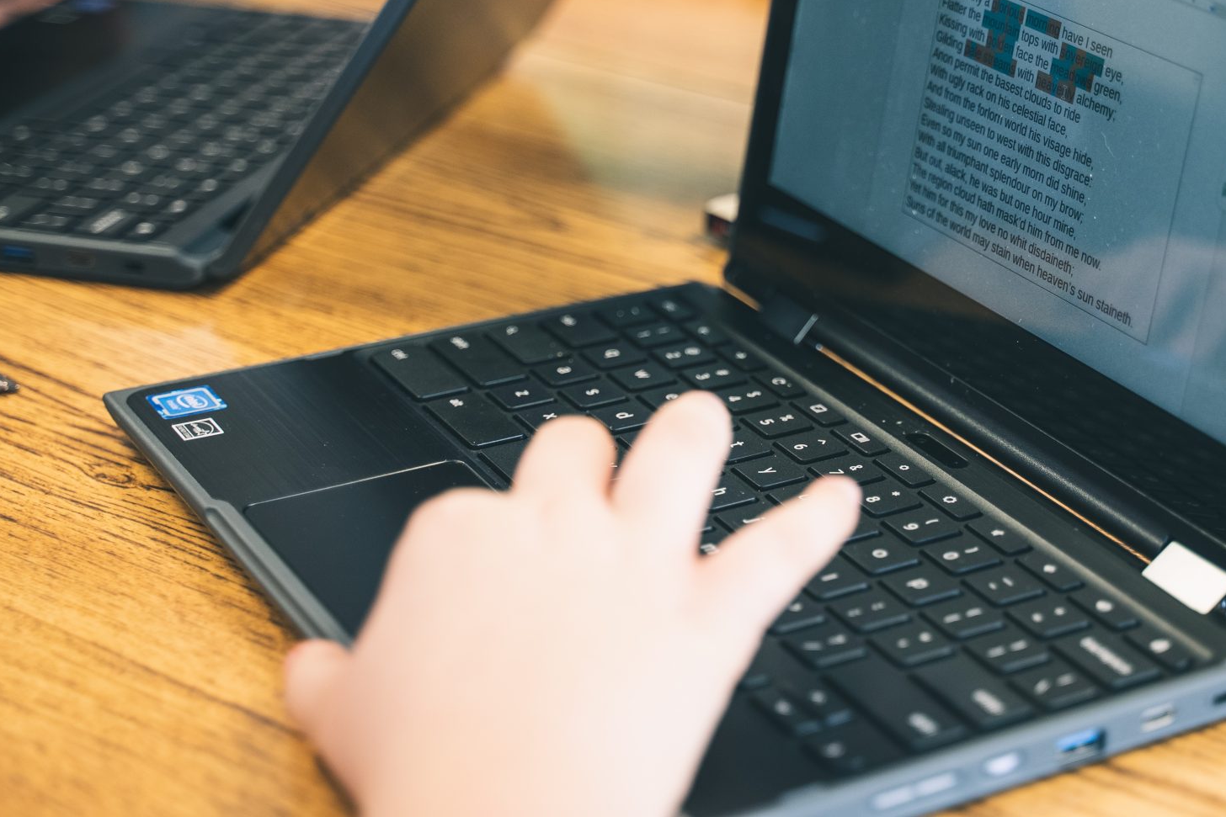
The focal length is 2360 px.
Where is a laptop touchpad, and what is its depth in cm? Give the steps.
Location: (349, 532)
Opposite edges: (287, 566), (466, 468)
Span in the image = √((466 - 287)² + (566 - 468)²) = 204 px
Actual span ≈ 5.2 cm
Depth = focal length · actual span / span in the image = 2360 · 5.2 / 204 = 60.2 cm
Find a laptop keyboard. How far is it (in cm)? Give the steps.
Location: (881, 600)
Opposite edges: (425, 338), (1094, 697)
Span in the image = √((1094 - 425)² + (697 - 338)²) = 759 px
Actual span ≈ 19.3 cm
Depth = focal length · actual span / span in the image = 2360 · 19.3 / 759 = 60.0 cm
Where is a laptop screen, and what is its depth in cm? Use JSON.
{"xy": [1101, 80], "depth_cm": 62.0}
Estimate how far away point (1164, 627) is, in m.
0.58
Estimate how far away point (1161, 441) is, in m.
0.61
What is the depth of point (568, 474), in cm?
53.7
